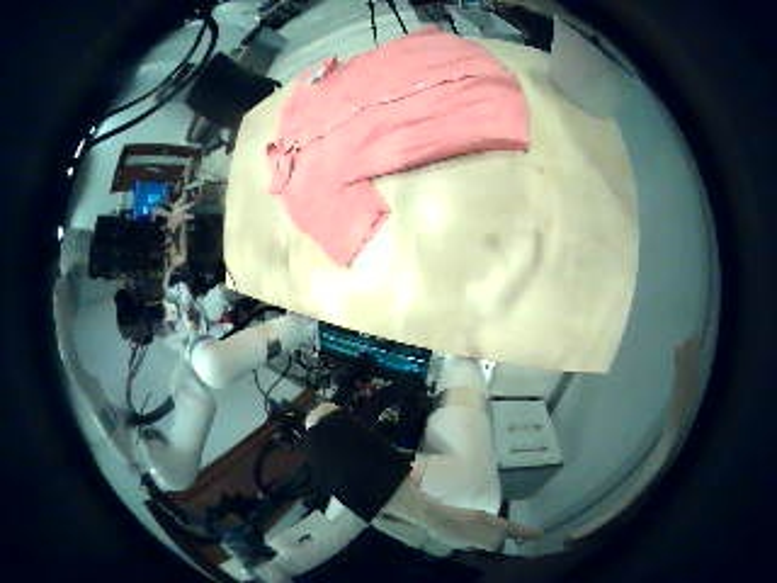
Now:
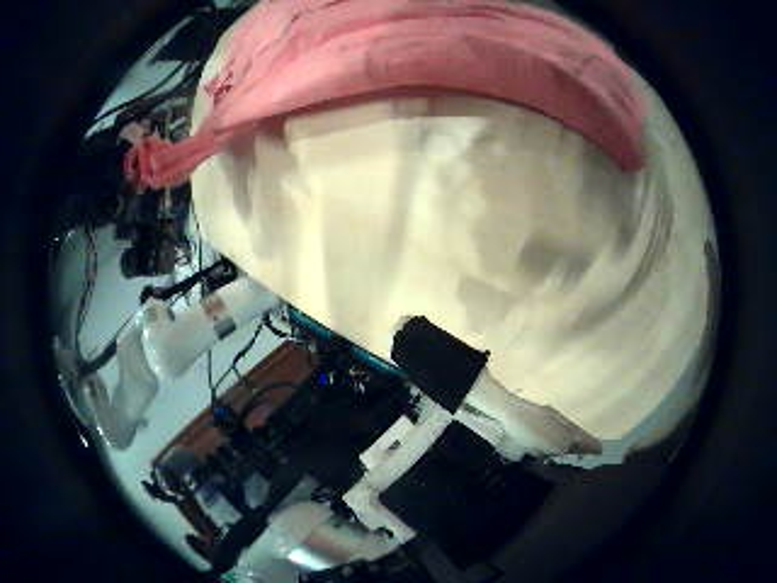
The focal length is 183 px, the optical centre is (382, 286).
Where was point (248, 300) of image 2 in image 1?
[294, 326]
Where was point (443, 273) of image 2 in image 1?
[430, 276]
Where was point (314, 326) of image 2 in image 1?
[343, 350]
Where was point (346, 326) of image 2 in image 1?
[380, 326]
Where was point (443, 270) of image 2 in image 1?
[430, 275]
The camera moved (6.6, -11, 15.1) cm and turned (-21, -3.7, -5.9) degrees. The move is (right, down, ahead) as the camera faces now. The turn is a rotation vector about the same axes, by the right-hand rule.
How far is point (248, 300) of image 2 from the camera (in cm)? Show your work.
In image 1: (294, 326)
Lens distortion: too large to triangulate
Estimated depth ≈ 32.7 cm
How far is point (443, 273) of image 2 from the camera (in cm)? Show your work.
In image 1: (430, 276)
Lens distortion: small
Corrected for the turn = (430, 276) rotated by (21, 3.7, 5.9) degrees = (453, 210)
Shift in y = 210 - 273 = -63 px
Pixels from centre = 210 - 286 = -76 px
Depth = (focal length * move down - pixels from centre * move ahead) / shift = (183 * (-11) - (-76) * 15.1) / (-63) = (-2013 - (-1147.6)) / (-63) = -865.4 / (-63) = 13.7 cm
